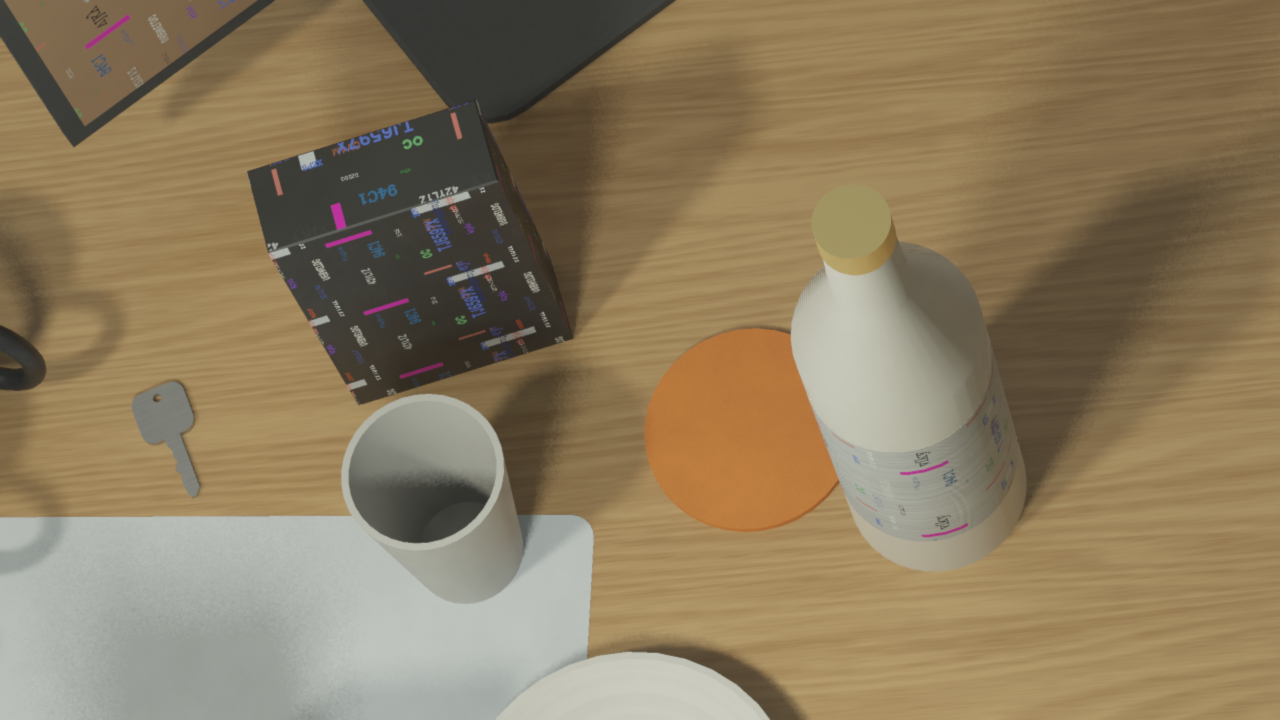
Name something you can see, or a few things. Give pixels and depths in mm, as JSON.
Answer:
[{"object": "cup", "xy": [436, 495], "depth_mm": 2351}, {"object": "bottle", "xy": [906, 390], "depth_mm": 2140}]

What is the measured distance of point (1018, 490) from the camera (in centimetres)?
230.8

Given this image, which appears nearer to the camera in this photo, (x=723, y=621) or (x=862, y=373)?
(x=862, y=373)

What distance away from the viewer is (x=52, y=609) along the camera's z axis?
2.380 metres

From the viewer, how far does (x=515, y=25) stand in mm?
2433

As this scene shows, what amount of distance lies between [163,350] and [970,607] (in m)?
0.378

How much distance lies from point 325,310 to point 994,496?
288 mm

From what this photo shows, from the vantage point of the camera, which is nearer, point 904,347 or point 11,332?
point 904,347

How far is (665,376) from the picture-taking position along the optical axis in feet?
7.775

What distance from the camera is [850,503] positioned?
2295 mm

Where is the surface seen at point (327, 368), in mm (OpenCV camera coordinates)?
(-136, 4, 2400)

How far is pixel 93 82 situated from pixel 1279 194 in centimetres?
50.8

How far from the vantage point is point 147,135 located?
2.454 m

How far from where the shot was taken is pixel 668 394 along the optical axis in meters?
2.367

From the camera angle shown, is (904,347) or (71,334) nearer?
(904,347)

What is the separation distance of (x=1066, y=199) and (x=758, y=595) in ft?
0.719

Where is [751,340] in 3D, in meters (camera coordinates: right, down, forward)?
(0.048, -0.008, 2.369)

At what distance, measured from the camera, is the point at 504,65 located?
242.7 centimetres
